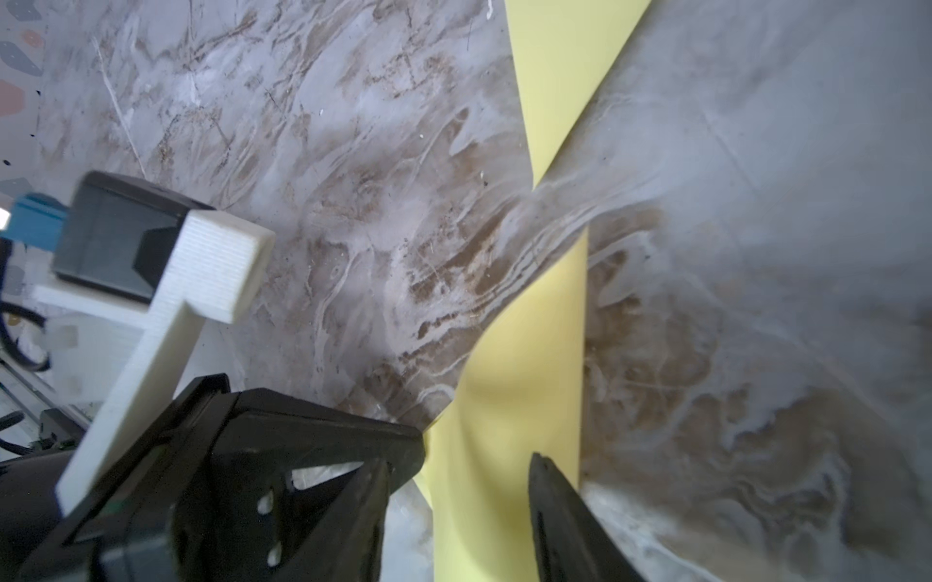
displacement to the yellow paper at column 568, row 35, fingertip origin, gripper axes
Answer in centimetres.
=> Head 4.0 centimeters right, 11.3 centimeters up and 8.9 centimeters forward.
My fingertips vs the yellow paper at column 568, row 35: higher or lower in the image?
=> The fingertips are lower in the image.
